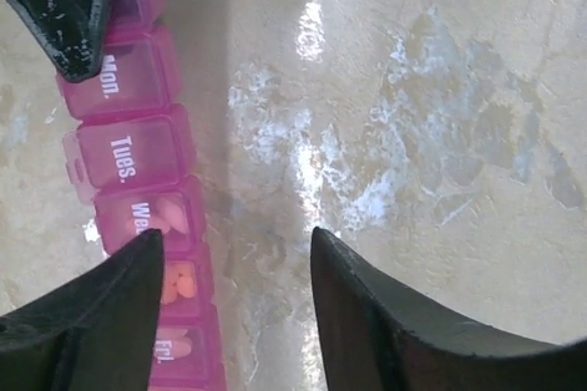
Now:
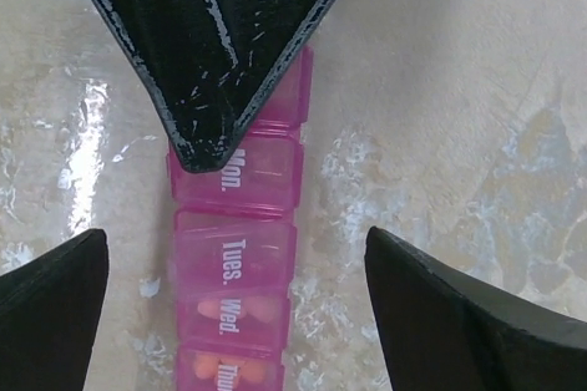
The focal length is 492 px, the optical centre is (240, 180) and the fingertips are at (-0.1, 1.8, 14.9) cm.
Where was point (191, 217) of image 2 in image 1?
[89, 129]
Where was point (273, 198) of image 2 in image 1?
[149, 96]
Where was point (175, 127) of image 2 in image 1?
[45, 39]
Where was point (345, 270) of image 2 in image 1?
[267, 190]
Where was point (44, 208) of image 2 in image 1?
out of view
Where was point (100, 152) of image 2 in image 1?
[34, 117]
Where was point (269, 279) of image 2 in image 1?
[164, 176]
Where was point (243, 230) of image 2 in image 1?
[127, 128]
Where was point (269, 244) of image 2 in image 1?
[154, 139]
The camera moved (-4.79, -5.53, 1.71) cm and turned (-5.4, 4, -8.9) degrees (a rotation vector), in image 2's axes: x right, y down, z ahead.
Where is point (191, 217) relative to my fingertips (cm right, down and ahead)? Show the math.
Same point in image 1: (89, 129)
Lens distortion: small
Corrected for the turn = (89, 129) rotated by (5.4, -4, 8.9) degrees = (62, 53)
Parallax in y = 53 - 217 = -164 px
Pixels from centre = 53 - 180 = -127 px
Depth = (focal length * move down - pixels from centre * move ahead) / parallax = (492 * (-5.53) - (-127) * 1.71) / (-164) = (-2720.76 - (-217.17)) / (-164) = -2503.59 / (-164) = 15.3 cm
Right of the camera = (x - centre x) * depth / focal length = (191 - 240) * 15.3 / 492 = -1.5 cm
Down from the camera = (y - centre y) * depth / focal length = (217 - 180) * 15.3 / 492 = 1.2 cm
Offset = (right, down, depth) - fingertips = (-1.5, 1.2, 15.3) - (-0.1, 1.8, 14.9) = (-1.4, -0.6, 0.4) cm
Between the fingers? maybe
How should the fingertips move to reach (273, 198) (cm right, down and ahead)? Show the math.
Same point in image 1: (149, 96)
Lens distortion: small
Corrected for the turn = (149, 96) rotated by (5.4, -4, 8.9) degrees = (129, 29)
Parallax in y = 29 - 198 = -169 px
Pixels from centre = 29 - 180 = -151 px
Depth = (focal length * move down - pixels from centre * move ahead) / parallax = (492 * (-5.53) - (-151) * 1.71) / (-169) = (-2720.76 - (-258.21)) / (-169) = -2462.55 / (-169) = 14.6 cm
Right of the camera = (x - centre x) * depth / focal length = (273 - 240) * 14.6 / 492 = 1.0 cm
Down from the camera = (y - centre y) * depth / focal length = (198 - 180) * 14.6 / 492 = 0.5 cm
Offset = (right, down, depth) - fingertips = (1.0, 0.5, 14.6) - (-0.1, 1.8, 14.9) = (1.1, -1.3, -0.3) cm
Between the fingers? maybe
